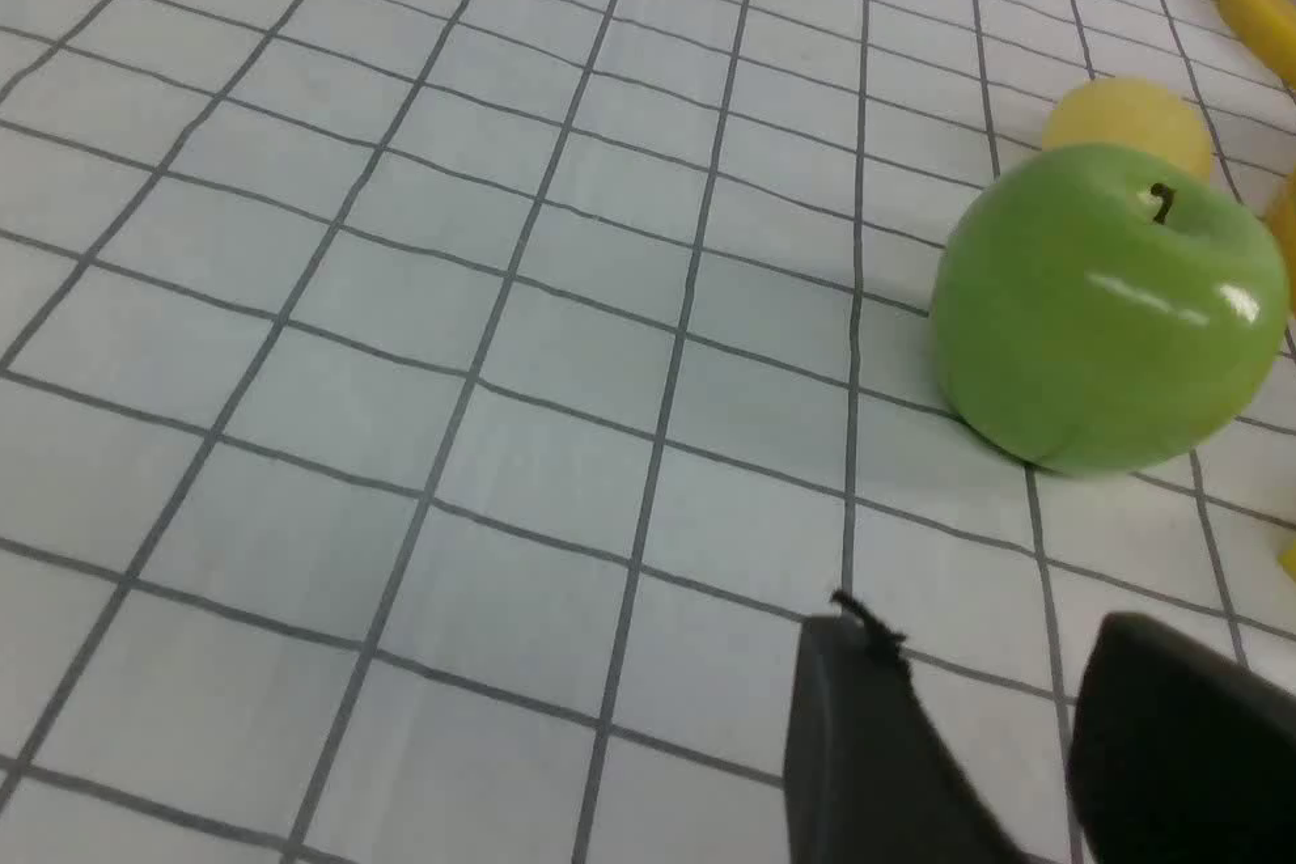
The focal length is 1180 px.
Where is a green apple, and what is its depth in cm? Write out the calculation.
Position in the image: (1106, 308)
Endpoints: (1021, 457), (1184, 172)
Size in the image = √((1184 − 1021)² + (457 − 172)²) = 328 px
Real size ≈ 7.7 cm
Depth = focal length × real size ÷ size in the image = 1180 × 7.7 ÷ 328 = 27.7 cm
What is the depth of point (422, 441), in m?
0.271
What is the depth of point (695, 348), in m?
0.313
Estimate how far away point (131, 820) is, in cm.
20.2
